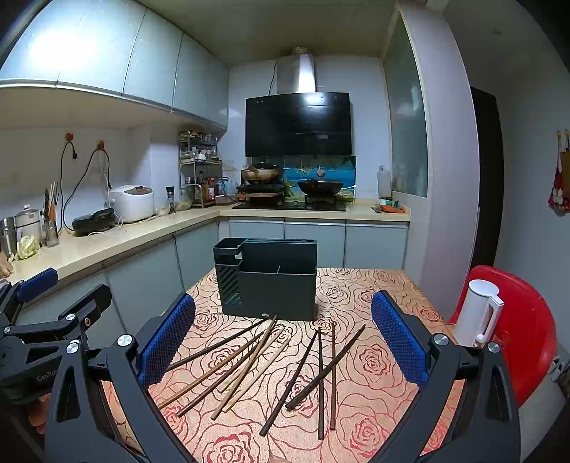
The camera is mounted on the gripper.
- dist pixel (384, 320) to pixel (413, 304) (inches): 18.9
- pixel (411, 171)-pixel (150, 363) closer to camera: pixel (150, 363)
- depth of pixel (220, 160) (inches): 69.7
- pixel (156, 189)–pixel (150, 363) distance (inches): 58.1
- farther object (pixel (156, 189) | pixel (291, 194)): pixel (291, 194)
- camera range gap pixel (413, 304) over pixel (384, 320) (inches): 14.4
